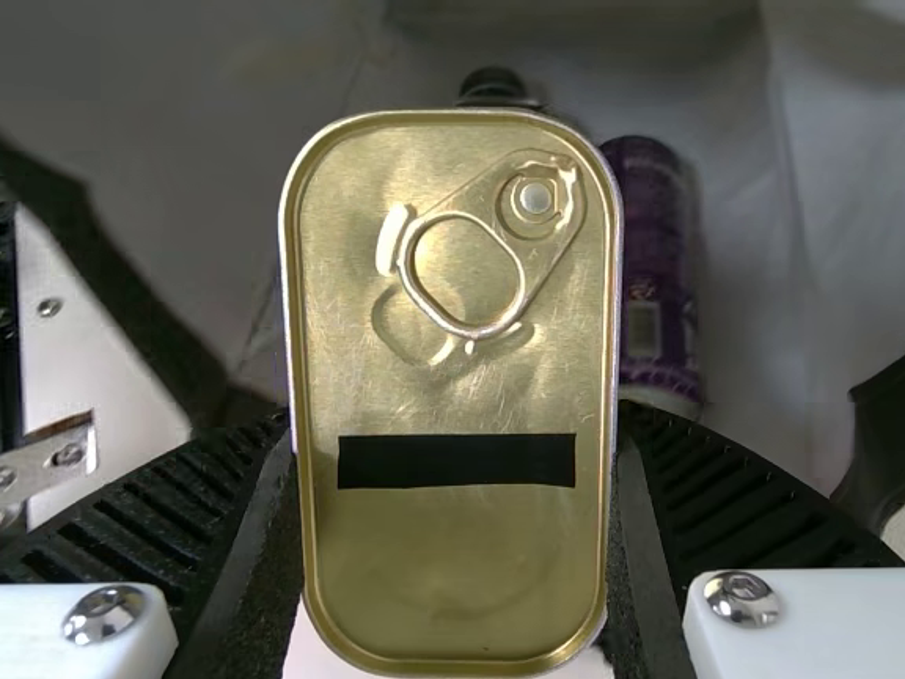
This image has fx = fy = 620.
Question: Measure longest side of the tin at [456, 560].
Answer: 3.6 inches

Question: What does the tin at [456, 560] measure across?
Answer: 2.0 inches

